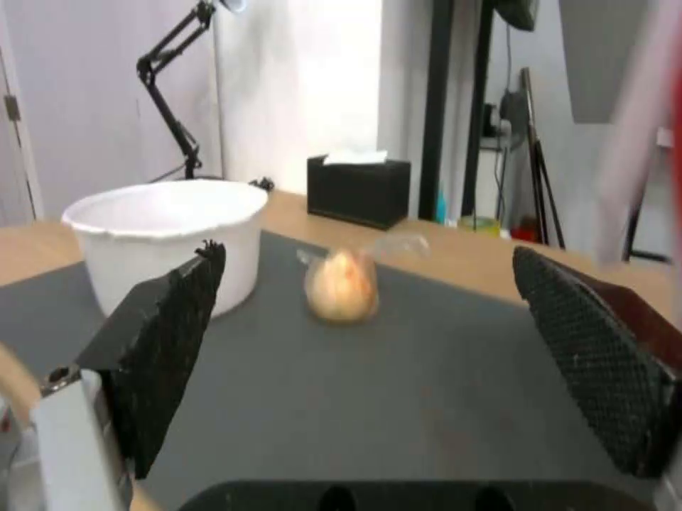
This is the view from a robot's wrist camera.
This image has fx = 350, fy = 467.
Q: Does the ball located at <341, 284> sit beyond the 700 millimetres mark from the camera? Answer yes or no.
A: no
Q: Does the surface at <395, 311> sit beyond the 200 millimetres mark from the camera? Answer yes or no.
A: yes
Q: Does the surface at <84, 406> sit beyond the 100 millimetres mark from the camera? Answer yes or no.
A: no
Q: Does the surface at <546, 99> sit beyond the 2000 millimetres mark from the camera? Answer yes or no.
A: yes
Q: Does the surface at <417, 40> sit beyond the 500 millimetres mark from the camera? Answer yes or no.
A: yes
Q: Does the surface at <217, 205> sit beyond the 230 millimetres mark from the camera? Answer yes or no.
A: yes
